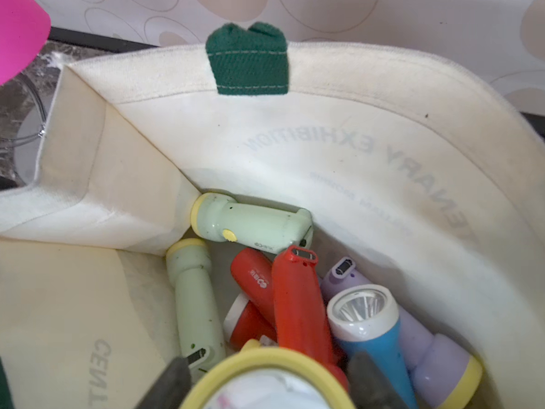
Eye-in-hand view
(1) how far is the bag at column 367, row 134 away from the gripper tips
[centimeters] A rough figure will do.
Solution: about 12 centimeters
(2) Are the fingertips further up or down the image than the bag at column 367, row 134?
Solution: down
